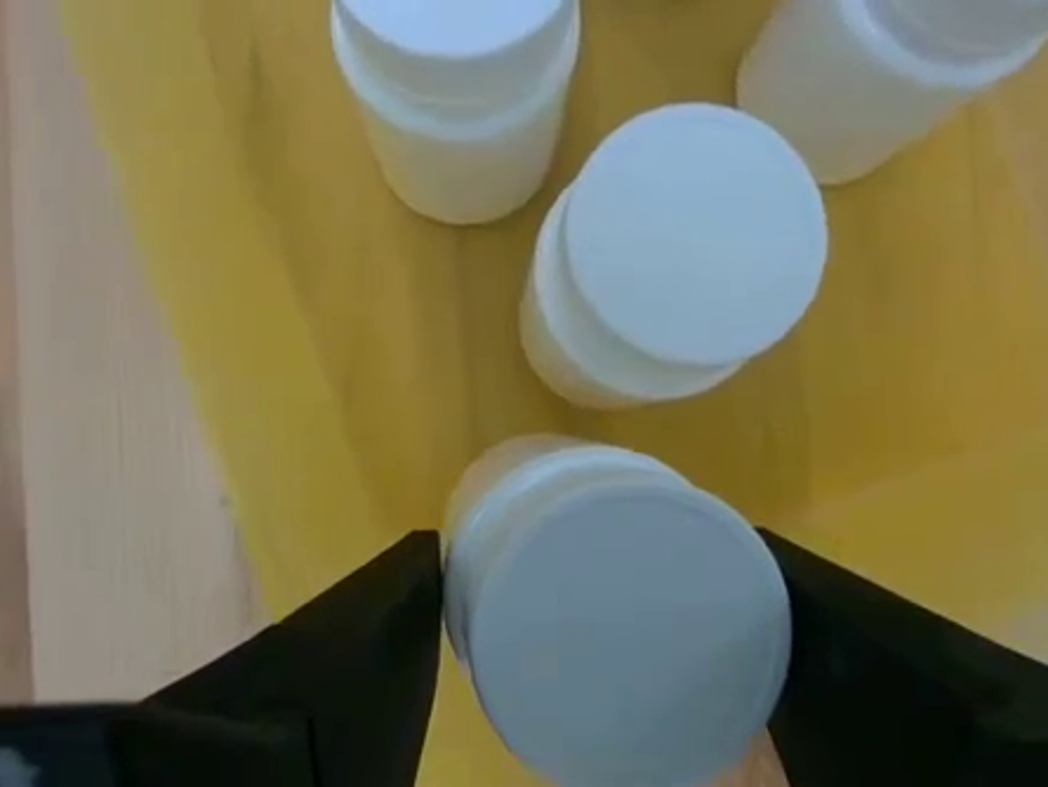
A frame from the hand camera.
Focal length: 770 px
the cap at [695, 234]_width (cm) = 3.5
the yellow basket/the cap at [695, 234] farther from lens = yellow basket
